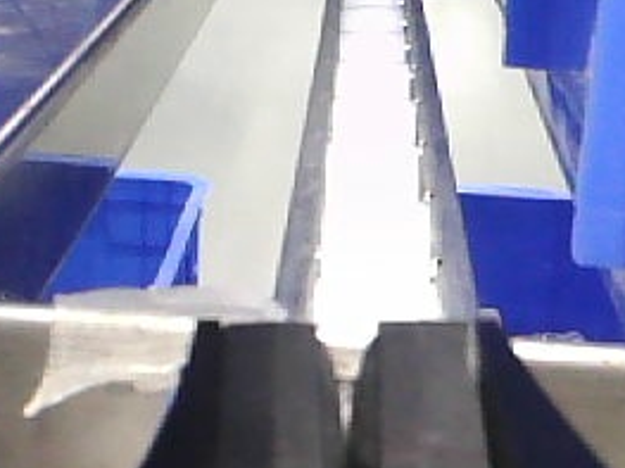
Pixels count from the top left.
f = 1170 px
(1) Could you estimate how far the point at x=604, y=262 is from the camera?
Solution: approx. 21.0 cm
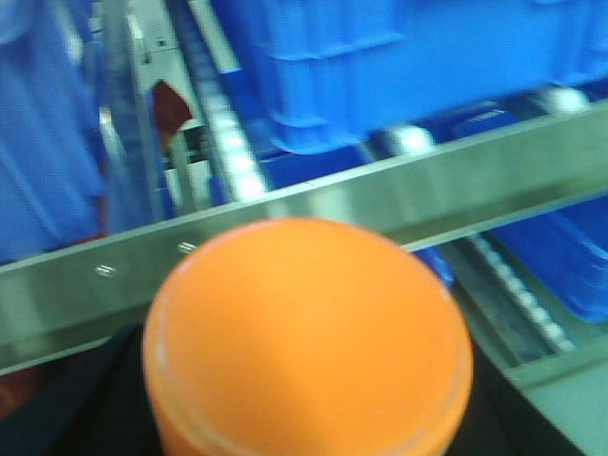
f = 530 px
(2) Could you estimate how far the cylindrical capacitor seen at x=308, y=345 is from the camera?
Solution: approx. 7.7 cm
